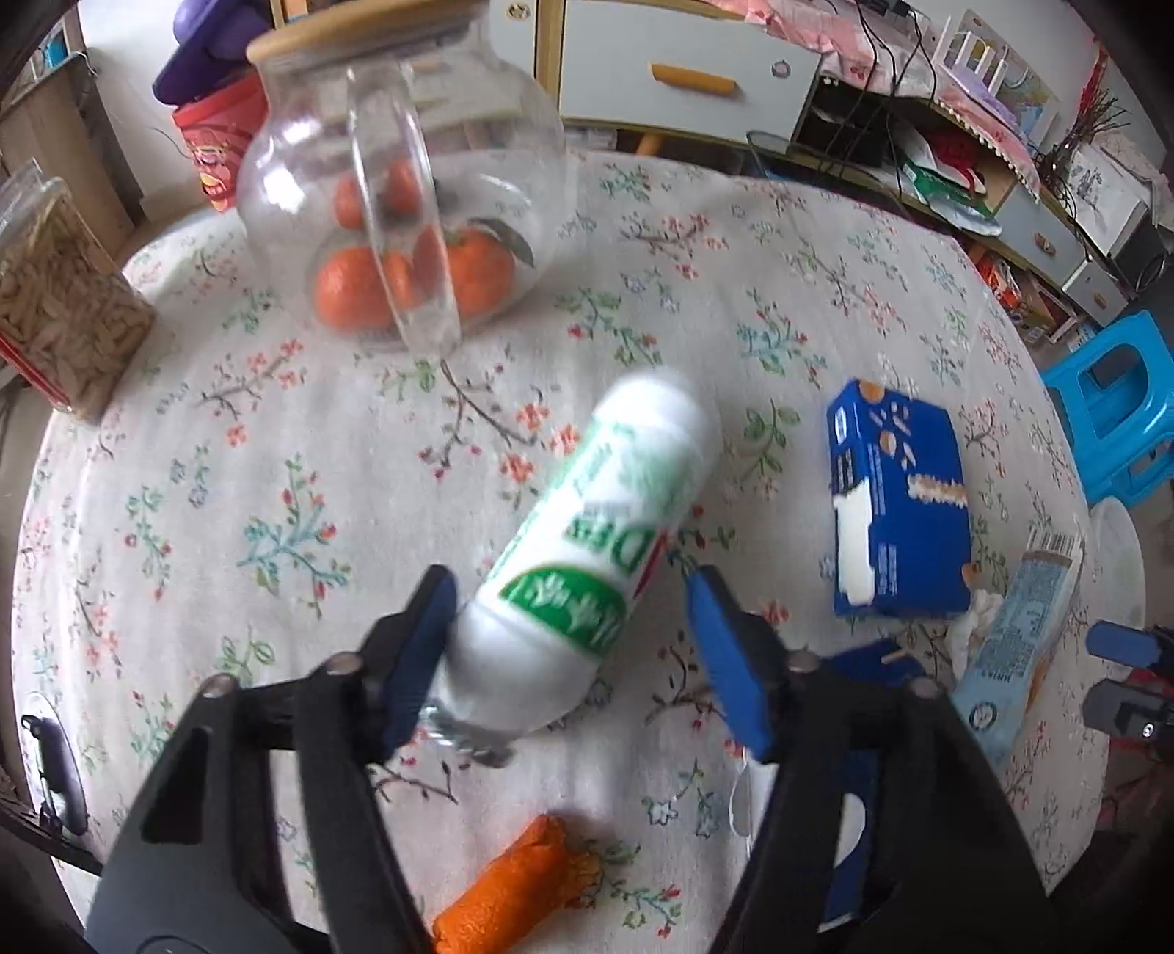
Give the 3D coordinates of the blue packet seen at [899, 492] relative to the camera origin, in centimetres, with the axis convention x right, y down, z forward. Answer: [11.9, 1.1, 13.2]
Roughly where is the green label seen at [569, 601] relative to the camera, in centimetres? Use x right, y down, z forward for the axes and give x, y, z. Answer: [0.0, 3.1, 9.6]
